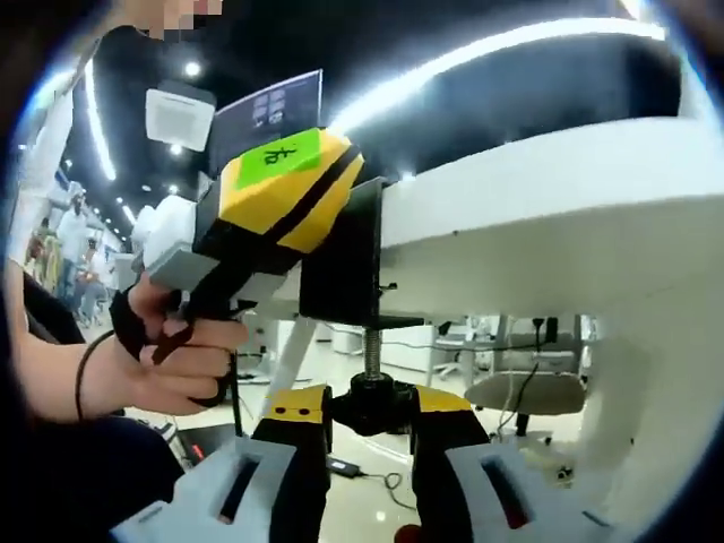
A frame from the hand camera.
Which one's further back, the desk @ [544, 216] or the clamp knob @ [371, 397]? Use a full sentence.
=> Between the desk @ [544, 216] and the clamp knob @ [371, 397], the one lying at greater depth is the clamp knob.
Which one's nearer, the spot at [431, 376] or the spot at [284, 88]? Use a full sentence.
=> In the depth comparison of the spot at [431, 376] and the spot at [284, 88], the closer one is the spot at [284, 88].
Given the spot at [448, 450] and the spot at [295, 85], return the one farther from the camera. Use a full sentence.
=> In this photo, of the spot at [448, 450] and the spot at [295, 85], the more distant one is the spot at [295, 85].
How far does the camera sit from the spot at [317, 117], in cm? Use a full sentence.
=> Seen from the camera, the spot at [317, 117] lies at a depth of 72.2 cm.
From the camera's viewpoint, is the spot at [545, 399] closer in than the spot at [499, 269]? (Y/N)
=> N
